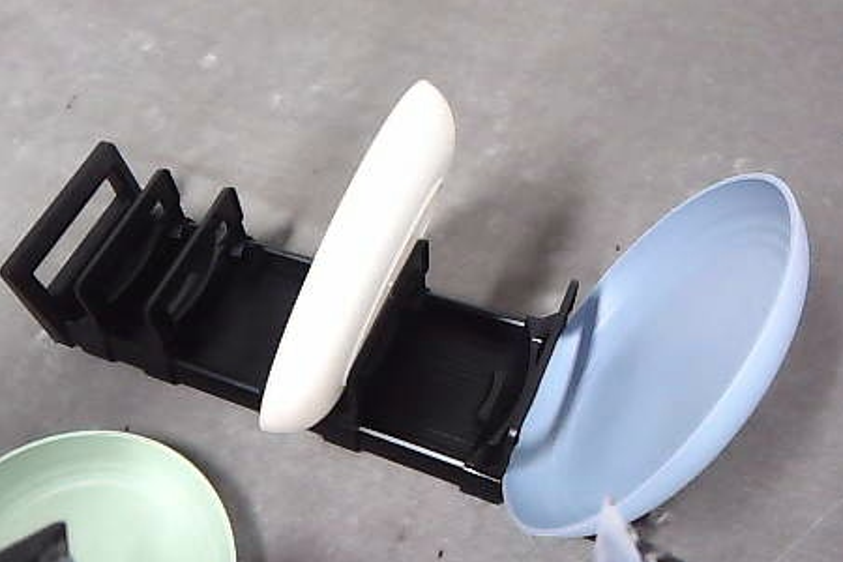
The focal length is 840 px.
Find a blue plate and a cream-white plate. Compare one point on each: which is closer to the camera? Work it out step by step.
Blue plate: at (667, 354), depth ≈ 41.8 cm
Cream-white plate: at (358, 253), depth ≈ 35.6 cm
Comparison: 35.6 < 41.8
Closer to the camera: cream-white plate
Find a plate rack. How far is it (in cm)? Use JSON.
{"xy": [220, 319], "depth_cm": 57.0}
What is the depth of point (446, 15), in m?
0.699
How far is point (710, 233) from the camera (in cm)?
42.4
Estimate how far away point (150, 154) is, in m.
0.667
